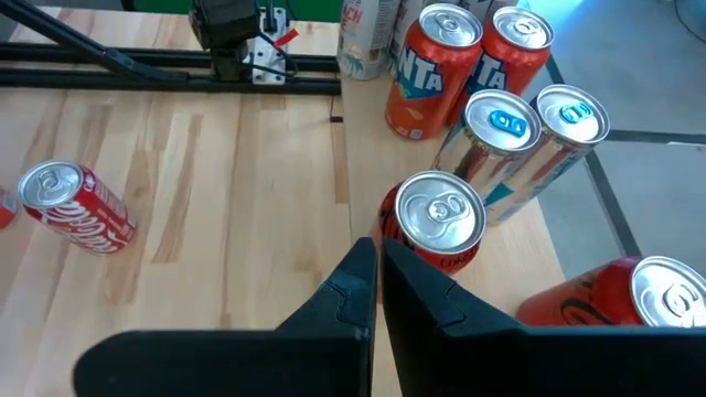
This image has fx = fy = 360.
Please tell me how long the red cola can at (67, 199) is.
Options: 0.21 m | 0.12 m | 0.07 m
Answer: 0.12 m
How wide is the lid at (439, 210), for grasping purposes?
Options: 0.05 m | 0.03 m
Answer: 0.05 m
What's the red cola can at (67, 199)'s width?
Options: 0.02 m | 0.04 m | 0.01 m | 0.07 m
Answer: 0.07 m
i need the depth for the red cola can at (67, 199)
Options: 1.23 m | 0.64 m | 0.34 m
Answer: 0.34 m
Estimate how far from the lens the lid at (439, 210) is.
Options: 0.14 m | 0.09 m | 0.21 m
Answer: 0.21 m
